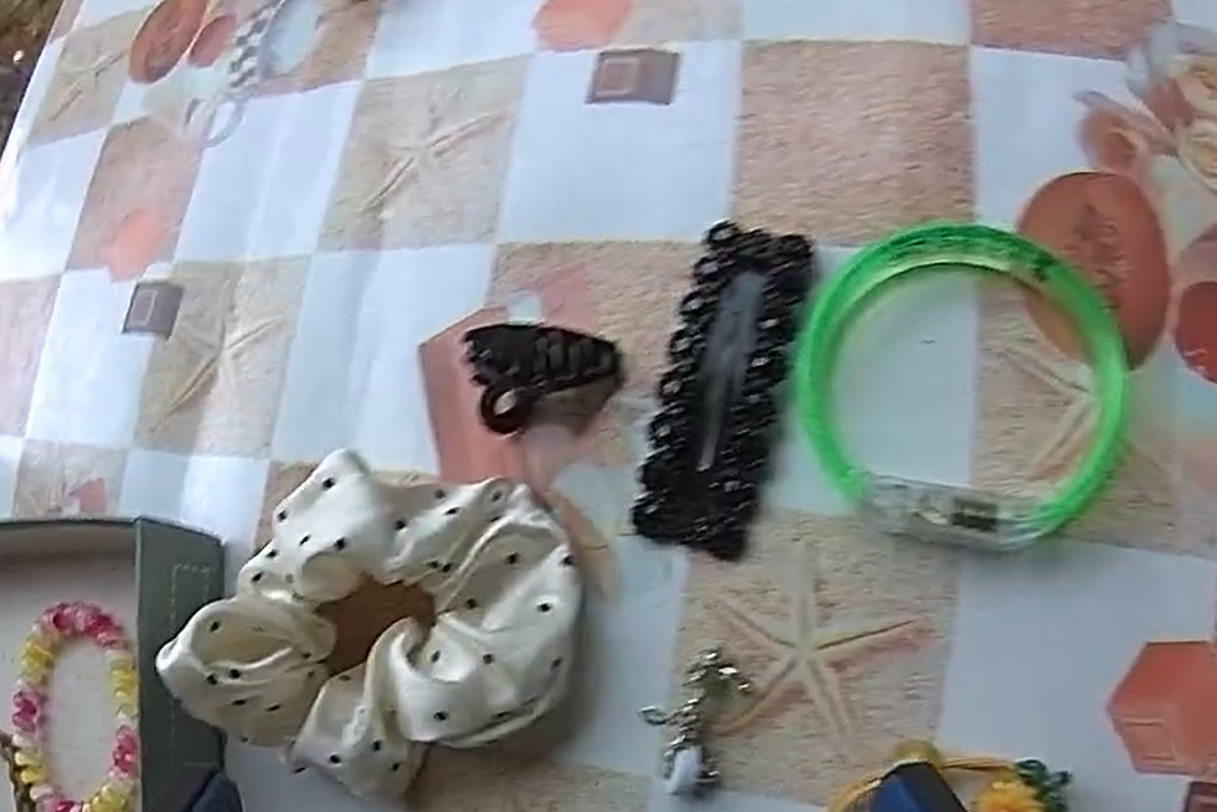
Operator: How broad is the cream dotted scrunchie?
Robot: My estimate is 7.5 cm.
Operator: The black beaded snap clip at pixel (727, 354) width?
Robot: Best guess: 2.7 cm.
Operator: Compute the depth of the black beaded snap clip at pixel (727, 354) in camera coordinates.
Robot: Somewhere near 20.8 cm.
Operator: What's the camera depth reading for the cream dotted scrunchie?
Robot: Around 20.2 cm.
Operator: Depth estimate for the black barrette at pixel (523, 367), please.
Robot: Around 21.5 cm.
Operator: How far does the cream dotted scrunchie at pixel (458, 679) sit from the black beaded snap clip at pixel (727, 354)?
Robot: Roughly 9.8 cm in a straight line.
